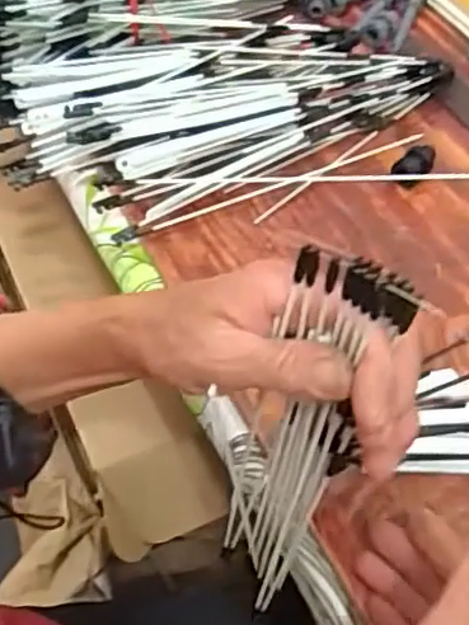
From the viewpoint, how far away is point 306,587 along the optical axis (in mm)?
423

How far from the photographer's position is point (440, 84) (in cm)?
63.1

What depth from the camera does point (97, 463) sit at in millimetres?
584

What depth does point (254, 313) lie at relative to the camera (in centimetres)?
29.7

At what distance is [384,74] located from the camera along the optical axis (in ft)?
1.994

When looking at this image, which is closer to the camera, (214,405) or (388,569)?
(388,569)

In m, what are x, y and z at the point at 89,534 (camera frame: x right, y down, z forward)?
(-0.172, 0.265, 0.869)

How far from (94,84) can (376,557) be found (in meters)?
0.411

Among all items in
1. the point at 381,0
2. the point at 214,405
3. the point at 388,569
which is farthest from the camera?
the point at 381,0

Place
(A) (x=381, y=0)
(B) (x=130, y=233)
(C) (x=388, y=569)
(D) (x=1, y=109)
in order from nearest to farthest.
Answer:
(C) (x=388, y=569) < (B) (x=130, y=233) < (D) (x=1, y=109) < (A) (x=381, y=0)

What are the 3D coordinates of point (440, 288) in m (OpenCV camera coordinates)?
(0.151, -0.017, 0.528)

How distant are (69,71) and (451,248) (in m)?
0.326

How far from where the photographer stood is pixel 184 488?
61.1 centimetres

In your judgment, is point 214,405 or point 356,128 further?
point 356,128

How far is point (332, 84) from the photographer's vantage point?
0.585 m

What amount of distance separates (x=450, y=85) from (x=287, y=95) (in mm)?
160

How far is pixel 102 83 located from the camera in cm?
58.3

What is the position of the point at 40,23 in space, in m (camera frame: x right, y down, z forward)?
(-0.152, -0.226, 0.584)

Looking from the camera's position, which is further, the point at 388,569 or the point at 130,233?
the point at 130,233

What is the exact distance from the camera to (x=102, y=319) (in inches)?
13.63

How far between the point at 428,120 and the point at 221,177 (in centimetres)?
19.8

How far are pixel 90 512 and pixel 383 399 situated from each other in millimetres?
690

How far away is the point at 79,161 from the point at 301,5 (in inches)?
11.45
